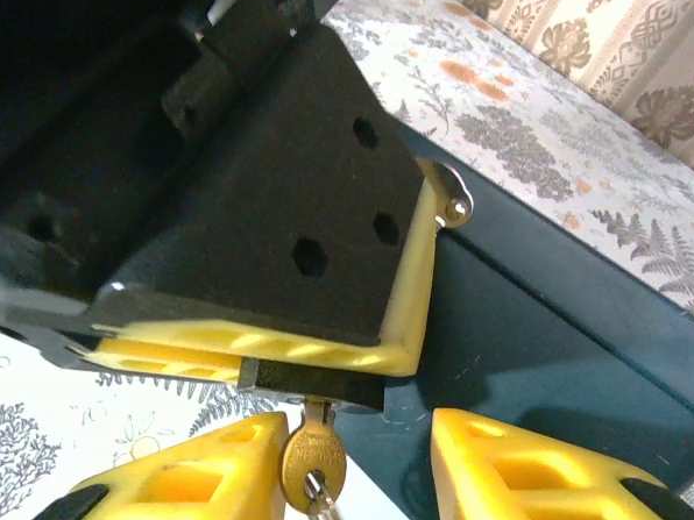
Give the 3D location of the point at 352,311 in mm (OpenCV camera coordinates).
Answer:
(1, 7, 66)

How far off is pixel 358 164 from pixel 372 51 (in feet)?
1.387

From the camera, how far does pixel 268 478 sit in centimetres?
7.4

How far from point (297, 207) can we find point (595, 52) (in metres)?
0.585

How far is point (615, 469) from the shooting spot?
2.55 inches

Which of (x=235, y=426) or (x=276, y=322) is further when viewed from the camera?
(x=235, y=426)

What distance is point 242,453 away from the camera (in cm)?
7.3

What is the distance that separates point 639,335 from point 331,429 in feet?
0.226

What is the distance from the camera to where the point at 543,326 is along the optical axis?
103 millimetres

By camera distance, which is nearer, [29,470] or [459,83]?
[29,470]

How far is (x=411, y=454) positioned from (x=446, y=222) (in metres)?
0.058

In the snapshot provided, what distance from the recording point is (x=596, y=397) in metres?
0.098

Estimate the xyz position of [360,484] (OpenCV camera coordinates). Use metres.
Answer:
(0.006, 0.095, 0.190)

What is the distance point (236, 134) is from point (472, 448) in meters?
0.060

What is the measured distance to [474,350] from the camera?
0.108 m

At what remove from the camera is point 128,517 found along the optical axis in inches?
2.30

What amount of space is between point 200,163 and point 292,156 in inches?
0.49

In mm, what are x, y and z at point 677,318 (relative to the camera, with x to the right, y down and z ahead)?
(70, 12, 94)

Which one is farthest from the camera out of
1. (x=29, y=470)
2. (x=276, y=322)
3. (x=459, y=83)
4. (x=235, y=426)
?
(x=459, y=83)

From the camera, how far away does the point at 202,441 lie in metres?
0.077

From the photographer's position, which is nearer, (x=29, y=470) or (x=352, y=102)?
(x=352, y=102)

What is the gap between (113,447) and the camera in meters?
0.177

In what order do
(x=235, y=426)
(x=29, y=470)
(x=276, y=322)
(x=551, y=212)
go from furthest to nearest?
(x=551, y=212), (x=29, y=470), (x=235, y=426), (x=276, y=322)
